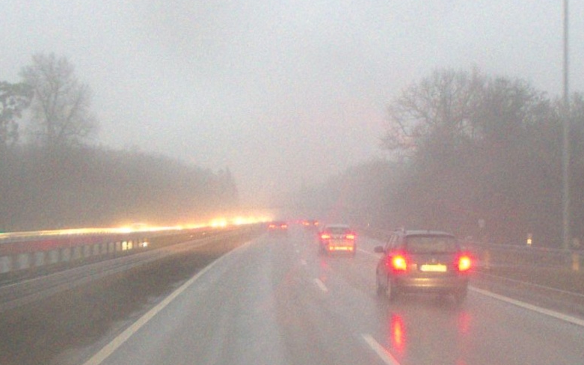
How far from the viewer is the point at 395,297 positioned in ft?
77.3

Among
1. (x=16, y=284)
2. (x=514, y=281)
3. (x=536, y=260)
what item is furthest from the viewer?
(x=536, y=260)

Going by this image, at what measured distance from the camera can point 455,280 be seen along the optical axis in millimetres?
23325

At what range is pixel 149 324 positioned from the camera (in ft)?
61.7

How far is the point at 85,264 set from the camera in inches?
947

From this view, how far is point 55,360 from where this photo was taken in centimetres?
1346

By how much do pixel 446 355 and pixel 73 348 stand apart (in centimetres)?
1039

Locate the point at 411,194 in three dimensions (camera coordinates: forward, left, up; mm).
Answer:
(23632, -2345, -235)

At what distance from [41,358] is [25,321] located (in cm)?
411

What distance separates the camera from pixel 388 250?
23432 millimetres

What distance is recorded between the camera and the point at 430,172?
77.0 feet

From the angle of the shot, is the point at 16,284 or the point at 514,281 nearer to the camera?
the point at 16,284

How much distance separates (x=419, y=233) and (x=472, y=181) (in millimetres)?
1409

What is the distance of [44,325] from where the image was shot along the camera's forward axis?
17562 millimetres

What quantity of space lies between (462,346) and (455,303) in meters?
0.81

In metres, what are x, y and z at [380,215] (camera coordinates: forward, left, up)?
(23.45, -1.72, -0.62)

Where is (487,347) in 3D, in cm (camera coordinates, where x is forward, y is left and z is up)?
(2318, -377, -303)

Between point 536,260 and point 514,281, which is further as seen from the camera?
point 536,260

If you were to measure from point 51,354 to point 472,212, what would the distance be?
11.3 metres

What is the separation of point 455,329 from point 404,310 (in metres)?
1.03

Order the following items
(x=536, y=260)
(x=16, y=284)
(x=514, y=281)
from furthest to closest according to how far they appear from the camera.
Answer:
(x=536, y=260)
(x=514, y=281)
(x=16, y=284)

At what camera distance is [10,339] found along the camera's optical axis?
1515 cm
